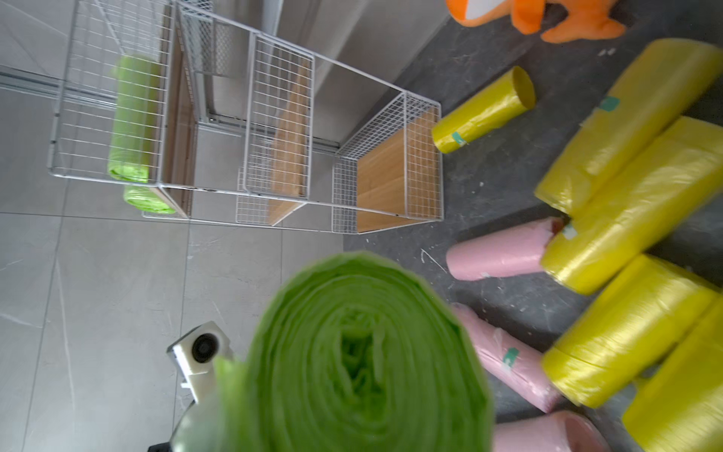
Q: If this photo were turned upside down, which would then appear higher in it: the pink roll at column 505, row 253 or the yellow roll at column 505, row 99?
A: the pink roll
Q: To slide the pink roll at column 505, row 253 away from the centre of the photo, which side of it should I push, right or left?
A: left
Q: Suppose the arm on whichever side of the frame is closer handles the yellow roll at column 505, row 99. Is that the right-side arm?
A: yes
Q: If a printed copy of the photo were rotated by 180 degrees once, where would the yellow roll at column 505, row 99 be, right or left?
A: left
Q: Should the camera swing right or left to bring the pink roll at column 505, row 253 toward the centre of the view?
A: right
